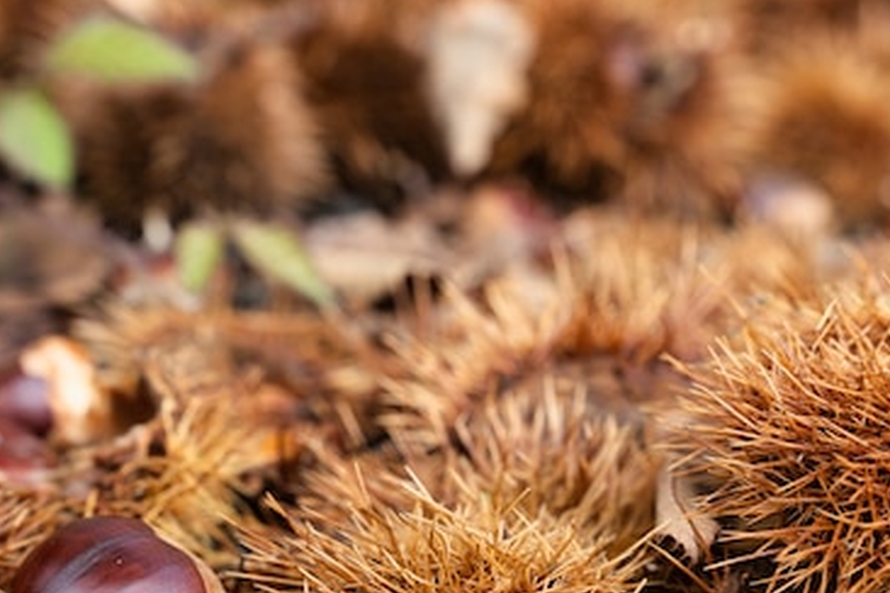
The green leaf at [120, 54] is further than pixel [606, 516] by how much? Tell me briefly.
I'd say 4.3 inches.
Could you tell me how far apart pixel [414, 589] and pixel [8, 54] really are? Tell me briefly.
Estimated: 9.9 inches.
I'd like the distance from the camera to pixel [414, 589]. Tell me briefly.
11.3 inches.
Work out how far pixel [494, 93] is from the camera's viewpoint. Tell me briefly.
Somewhere near 18.5 inches.
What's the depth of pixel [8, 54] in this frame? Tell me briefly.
Maybe 19.4 inches.
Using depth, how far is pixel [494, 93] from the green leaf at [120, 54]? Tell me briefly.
Just about 3.6 inches.
